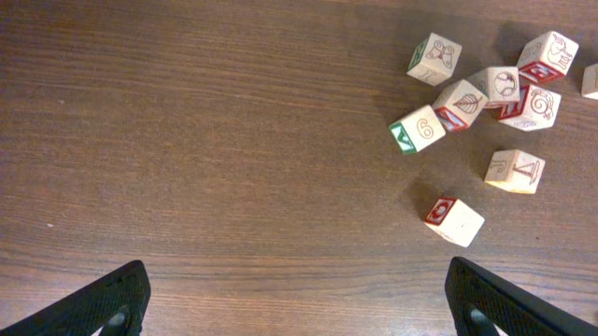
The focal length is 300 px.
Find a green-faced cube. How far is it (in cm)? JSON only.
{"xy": [418, 130], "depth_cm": 25.5}
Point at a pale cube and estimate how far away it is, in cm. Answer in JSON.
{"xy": [455, 222], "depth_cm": 25.6}
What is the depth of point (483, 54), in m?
0.295
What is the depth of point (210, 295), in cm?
26.7
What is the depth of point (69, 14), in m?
0.266
